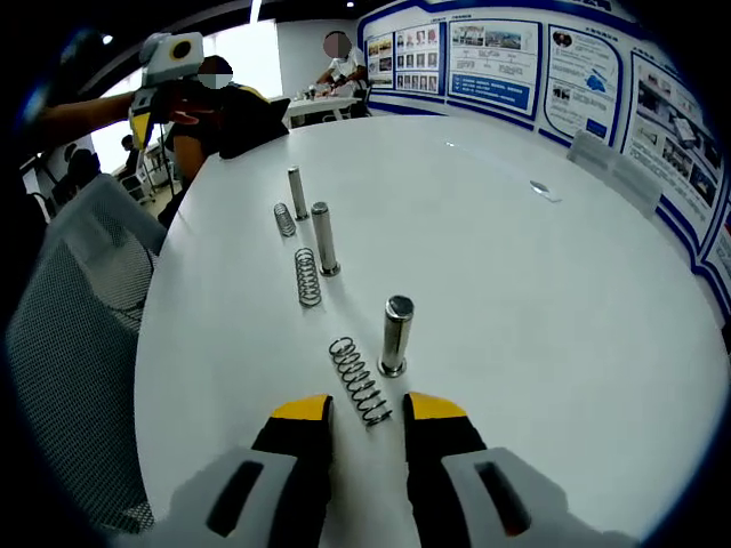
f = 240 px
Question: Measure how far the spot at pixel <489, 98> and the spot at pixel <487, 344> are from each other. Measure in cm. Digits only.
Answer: 263.9

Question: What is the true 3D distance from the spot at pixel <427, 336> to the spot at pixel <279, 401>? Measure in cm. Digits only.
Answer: 9.8

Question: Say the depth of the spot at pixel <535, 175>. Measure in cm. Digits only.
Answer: 37.5

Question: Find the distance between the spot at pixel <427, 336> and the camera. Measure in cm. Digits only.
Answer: 14.7

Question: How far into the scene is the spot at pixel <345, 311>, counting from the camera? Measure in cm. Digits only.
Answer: 16.2

